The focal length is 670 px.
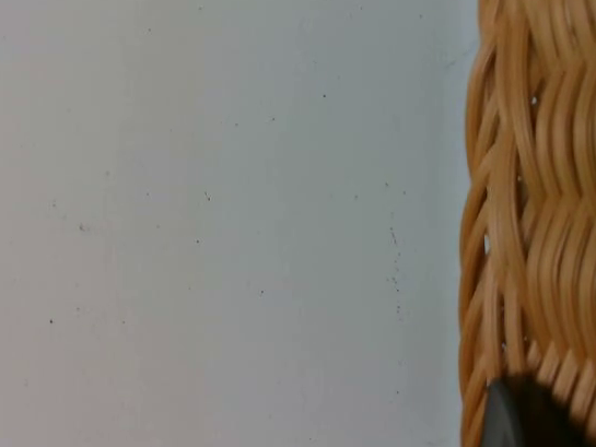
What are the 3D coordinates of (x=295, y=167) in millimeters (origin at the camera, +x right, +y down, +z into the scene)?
(-1, -24, 283)

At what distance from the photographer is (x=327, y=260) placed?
293 millimetres

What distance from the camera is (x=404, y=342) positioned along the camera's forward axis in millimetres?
314

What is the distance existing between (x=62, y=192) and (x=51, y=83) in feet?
0.13

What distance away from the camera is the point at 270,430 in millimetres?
285

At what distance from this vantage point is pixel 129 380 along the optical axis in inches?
10.13

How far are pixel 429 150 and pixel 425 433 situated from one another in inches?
5.38

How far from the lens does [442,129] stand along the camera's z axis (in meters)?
0.32

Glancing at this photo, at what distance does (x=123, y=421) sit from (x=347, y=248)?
0.12m

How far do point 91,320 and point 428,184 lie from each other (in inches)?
6.37

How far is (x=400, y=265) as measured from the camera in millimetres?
312

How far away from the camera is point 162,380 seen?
0.26 metres

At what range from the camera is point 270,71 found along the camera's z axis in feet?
0.90

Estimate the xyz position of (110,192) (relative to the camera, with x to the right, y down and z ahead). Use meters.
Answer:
(-0.069, -0.011, 0.251)

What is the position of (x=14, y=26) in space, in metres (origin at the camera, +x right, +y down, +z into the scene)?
(-0.097, -0.067, 0.234)

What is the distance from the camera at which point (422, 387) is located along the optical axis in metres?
0.32

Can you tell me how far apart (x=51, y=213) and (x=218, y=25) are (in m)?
0.10

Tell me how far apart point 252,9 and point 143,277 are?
0.11 m
